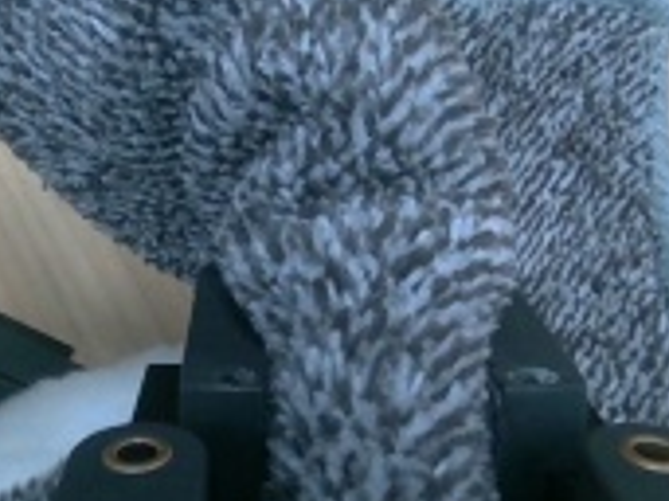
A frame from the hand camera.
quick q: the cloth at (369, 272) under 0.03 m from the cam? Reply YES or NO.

NO.

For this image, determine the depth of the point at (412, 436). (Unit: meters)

0.071 m.

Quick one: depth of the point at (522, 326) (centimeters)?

8.3 cm.

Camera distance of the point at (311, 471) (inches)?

2.8 in.

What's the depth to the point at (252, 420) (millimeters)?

74 mm.

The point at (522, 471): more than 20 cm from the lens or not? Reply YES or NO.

NO.

